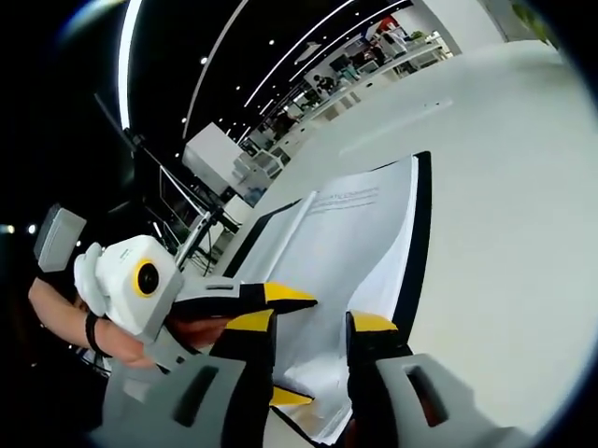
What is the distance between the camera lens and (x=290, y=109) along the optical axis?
15.662 ft

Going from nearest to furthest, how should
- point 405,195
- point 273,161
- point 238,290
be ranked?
point 238,290, point 405,195, point 273,161

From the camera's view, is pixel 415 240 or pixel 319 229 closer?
pixel 415 240

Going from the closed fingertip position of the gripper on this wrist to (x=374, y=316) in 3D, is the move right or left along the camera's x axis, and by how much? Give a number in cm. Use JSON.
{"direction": "right", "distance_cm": 3.5}

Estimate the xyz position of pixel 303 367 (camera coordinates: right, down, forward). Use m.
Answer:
(-0.003, 0.107, 0.124)

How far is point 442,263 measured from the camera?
0.375 feet

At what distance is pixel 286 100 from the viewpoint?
473.4 centimetres

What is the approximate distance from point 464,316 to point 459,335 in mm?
12

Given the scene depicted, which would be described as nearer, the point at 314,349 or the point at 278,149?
the point at 314,349

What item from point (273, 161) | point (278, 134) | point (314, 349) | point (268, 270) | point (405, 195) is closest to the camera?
point (314, 349)

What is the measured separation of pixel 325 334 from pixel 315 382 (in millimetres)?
40

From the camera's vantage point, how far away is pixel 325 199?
11.49 inches

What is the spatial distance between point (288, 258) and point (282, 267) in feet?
0.048

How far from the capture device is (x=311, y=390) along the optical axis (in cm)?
10.1

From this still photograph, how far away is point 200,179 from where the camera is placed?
435.6 cm

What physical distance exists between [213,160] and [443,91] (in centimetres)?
460.3

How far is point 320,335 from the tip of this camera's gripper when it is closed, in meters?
0.027

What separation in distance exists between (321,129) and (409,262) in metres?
0.989

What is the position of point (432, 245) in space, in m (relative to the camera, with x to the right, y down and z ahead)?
(0.096, 0.013, 0.130)

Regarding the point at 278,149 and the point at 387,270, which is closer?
the point at 387,270

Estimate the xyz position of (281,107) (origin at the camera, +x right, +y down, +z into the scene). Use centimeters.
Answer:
(-71.7, -337.6, 476.9)

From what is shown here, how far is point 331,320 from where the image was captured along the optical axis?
14.3 cm

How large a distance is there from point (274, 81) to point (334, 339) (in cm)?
618.6

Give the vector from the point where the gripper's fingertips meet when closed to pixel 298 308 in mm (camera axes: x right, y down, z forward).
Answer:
(-12, 12, 44)

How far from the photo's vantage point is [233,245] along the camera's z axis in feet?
2.021

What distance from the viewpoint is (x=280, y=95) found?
15.434 feet

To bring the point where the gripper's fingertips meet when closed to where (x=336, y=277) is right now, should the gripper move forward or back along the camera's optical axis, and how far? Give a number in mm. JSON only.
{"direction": "forward", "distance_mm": 49}
